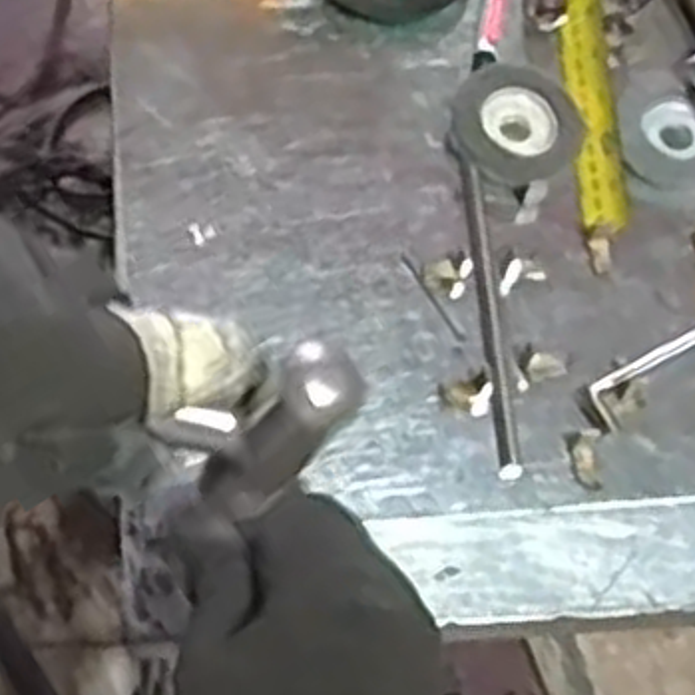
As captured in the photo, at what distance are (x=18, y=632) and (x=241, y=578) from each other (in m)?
1.044

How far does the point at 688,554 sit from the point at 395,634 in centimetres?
19.8

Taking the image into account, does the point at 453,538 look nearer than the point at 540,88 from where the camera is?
Yes

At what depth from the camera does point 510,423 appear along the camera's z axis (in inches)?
23.71

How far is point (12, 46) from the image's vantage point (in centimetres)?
177.3

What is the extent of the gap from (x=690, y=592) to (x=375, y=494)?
0.451 ft

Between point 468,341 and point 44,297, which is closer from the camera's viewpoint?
point 44,297

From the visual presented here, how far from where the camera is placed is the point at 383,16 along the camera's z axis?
68.4 cm

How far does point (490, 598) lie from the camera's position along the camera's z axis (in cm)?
57.1

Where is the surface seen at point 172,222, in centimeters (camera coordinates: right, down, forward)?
(-8.4, -6.0, 62.9)

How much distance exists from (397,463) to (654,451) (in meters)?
0.114

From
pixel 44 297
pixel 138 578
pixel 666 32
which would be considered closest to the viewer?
pixel 44 297

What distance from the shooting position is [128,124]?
655 millimetres

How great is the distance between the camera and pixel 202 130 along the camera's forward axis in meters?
0.656

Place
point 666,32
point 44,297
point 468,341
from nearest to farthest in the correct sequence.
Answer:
1. point 44,297
2. point 468,341
3. point 666,32

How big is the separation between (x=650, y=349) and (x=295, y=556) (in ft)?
0.773

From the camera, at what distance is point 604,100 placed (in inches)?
26.55

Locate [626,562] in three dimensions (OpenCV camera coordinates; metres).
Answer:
(0.118, 0.092, 0.584)

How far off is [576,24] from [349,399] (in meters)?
0.403

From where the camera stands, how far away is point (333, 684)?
16.97 inches

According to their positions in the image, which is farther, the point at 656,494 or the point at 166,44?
the point at 166,44

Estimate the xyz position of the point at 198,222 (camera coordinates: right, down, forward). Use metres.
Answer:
(-0.072, -0.060, 0.632)

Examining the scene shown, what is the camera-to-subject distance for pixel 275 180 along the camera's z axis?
64.7 centimetres
